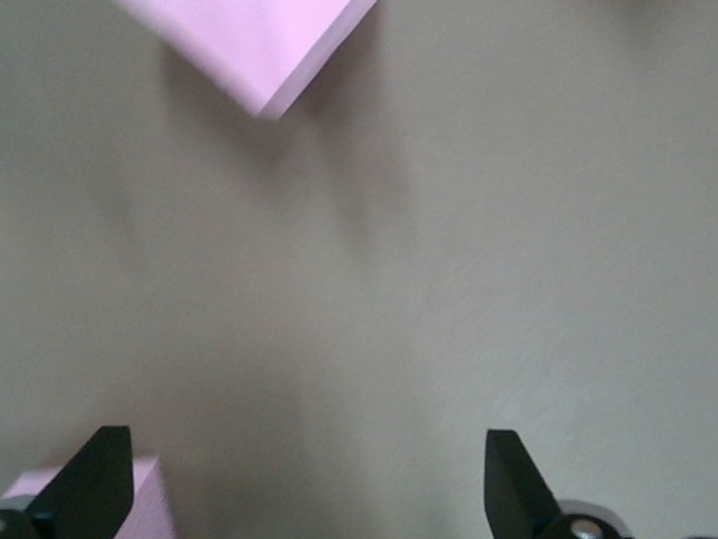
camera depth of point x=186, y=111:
234 mm
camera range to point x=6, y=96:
231 mm
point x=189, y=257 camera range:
248 mm
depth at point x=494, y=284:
253 mm
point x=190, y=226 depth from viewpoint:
245 mm
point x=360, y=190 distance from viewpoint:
243 mm
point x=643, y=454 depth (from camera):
273 mm
